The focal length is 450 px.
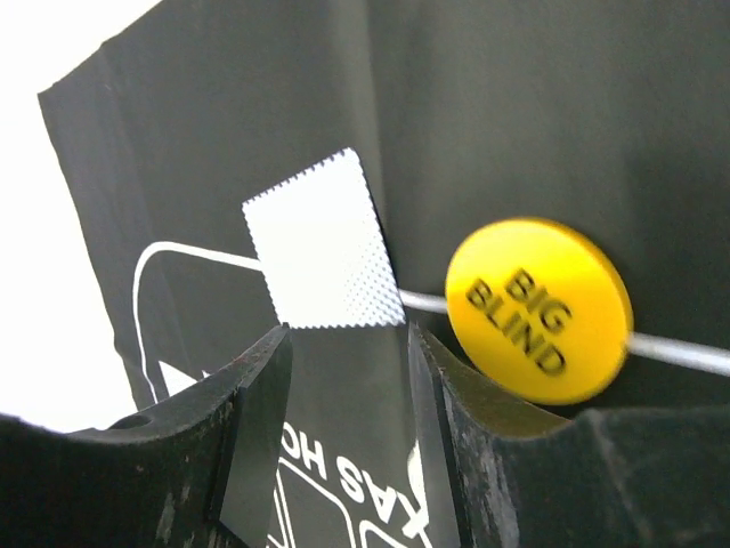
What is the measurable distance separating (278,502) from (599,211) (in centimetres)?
28.1

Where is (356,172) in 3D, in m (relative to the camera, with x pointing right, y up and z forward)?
(-0.004, 0.036, 0.156)

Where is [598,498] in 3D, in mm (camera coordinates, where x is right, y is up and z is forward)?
(19, -18, 37)

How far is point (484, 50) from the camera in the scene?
11.2cm

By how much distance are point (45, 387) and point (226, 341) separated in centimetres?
46.4

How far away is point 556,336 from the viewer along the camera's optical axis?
0.379 feet

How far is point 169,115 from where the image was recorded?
24.6 centimetres

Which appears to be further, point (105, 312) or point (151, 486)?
point (105, 312)

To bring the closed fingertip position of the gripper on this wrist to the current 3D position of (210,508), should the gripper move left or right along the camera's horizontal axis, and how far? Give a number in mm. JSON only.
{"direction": "left", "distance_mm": 20}

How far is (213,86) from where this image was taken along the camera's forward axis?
0.673 ft

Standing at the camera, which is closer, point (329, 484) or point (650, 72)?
point (650, 72)

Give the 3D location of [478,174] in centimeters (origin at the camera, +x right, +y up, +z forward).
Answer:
(3.0, 2.8, 12.3)

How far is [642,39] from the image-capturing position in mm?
88

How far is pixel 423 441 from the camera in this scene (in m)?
0.118

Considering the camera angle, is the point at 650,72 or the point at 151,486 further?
the point at 650,72

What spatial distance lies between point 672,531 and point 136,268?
0.406m

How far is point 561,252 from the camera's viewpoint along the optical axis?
0.109 m

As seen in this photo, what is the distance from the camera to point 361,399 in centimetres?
19.4

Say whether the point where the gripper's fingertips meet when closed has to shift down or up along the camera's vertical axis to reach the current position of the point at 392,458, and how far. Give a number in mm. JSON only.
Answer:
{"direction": "down", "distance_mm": 58}

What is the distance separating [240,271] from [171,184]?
0.080 meters

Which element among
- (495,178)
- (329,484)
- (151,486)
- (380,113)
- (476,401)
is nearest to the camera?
(151,486)

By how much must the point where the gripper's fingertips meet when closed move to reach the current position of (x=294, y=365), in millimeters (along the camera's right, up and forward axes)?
(-31, -26, 79)

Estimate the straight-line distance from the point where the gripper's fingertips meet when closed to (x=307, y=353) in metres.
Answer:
0.072

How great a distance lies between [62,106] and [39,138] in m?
0.143

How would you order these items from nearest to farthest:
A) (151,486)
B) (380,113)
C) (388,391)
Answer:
1. (151,486)
2. (380,113)
3. (388,391)

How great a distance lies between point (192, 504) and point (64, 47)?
0.406 m

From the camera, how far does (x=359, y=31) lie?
13.8cm
